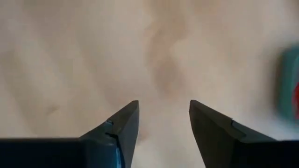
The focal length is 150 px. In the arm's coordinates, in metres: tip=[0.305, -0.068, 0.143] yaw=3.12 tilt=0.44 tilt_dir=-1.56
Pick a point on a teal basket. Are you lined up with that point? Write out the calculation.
Teal basket: at (289, 79)
Going straight down, the gripper lands at: (156, 101)
Offset right in the picture: about 0.207 m
Offset up in the picture: about 0.036 m
Picture right, in the arm's axes = (cos(yaw), sin(yaw)) = (cos(3.12), sin(3.12)) = (-1.000, 0.022)
Picture up, in the arm's axes = (-sin(yaw), cos(yaw)) = (-0.022, -1.000)
Move = offset right * picture right + offset up * picture up = 0.207 * (-1.000, 0.022) + 0.036 * (-0.022, -1.000) = (-0.208, -0.031) m
Goal = tip + move = (0.305, -0.068) + (-0.208, -0.031) = (0.097, -0.099) m
Distance to move = sqrt((-0.208)^2 + (-0.031)^2) = 0.210 m
Lined up (within 0.02 m)? 0.210 >= 0.02, so no
